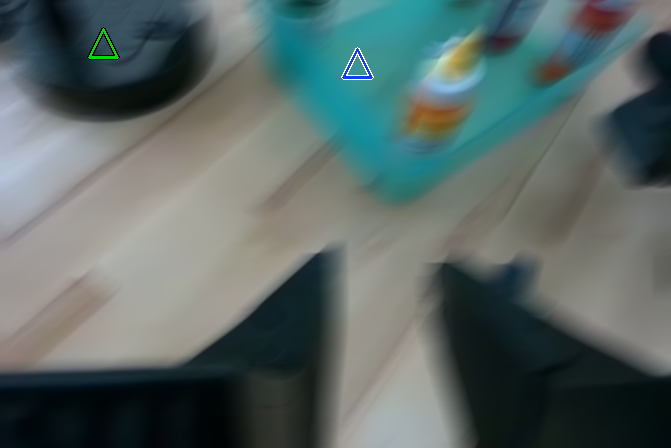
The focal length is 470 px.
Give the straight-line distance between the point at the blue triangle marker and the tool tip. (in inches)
approx. 11.8 inches
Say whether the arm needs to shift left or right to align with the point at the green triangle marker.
left
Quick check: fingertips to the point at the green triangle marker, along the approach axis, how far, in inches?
approx. 9.3 inches
